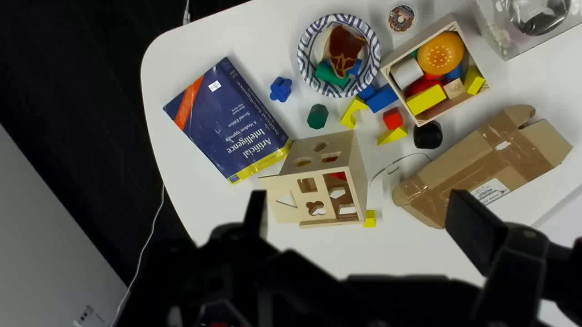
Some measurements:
How wide must the gripper open to fit around the blue book at column 227, row 125 in centimeters?
23.6 cm
Figure out whether the white worktop at column 204, row 191 or the blue book at column 227, row 125 is nearer the camera.
the blue book
Depth to the patterned bowl at column 306, row 59, please. In centimeters, please.
63.7 cm
Could you estimate how far the wooden box at column 323, row 191 is from the camera in centimeters?
65.9 cm
